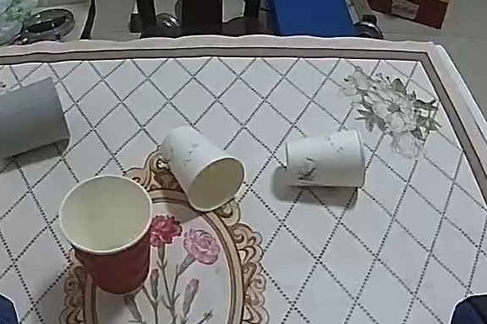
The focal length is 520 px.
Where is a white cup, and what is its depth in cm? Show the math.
Position in the image: (210, 175)
Edge pixels: (181, 126), (227, 202)
Span in the image = √((227 − 181)² + (202 − 126)²) = 89 px
Actual span ≈ 10.3 cm
Depth = focal length × actual span / span in the image = 520 × 10.3 / 89 = 60.2 cm
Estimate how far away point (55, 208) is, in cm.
59.1
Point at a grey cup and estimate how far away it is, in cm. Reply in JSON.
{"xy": [23, 119], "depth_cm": 60.1}
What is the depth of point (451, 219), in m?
0.60
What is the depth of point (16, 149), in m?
0.62
